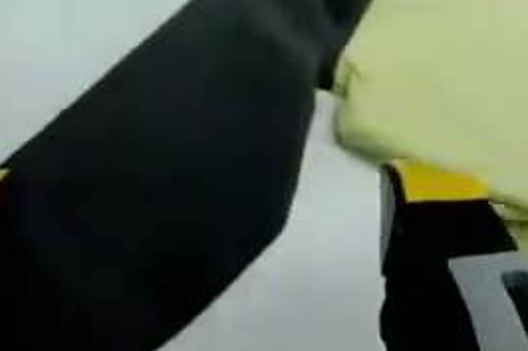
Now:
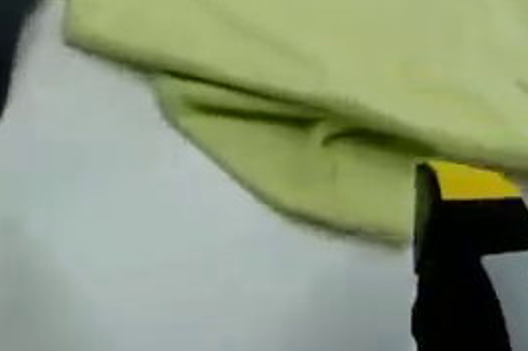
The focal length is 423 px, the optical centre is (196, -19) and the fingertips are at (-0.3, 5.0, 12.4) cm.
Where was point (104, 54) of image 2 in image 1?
[363, 150]
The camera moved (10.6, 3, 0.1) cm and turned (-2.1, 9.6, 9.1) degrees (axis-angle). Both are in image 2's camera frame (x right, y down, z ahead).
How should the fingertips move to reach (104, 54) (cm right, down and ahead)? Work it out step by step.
Match in image 1: (363, 150)
Lens distortion: too large to triangulate
Estimated depth ≈ 18.4 cm
Right of the camera ≈ -4.1 cm
Down from the camera ≈ 3.3 cm
From the fingertips = (right, down, depth) - fingertips = (-4.1, 3.3, 18.4) - (-0.3, 5.0, 12.4) = (-3.8, -1.7, 6.0) cm
Between the fingers? no
